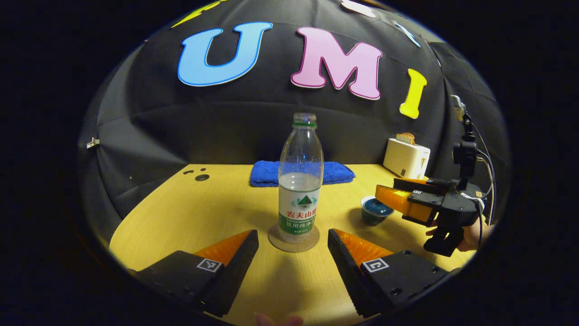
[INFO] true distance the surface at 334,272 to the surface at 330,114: 0.503 metres
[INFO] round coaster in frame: Yes
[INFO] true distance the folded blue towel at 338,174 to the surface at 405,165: 0.331 metres
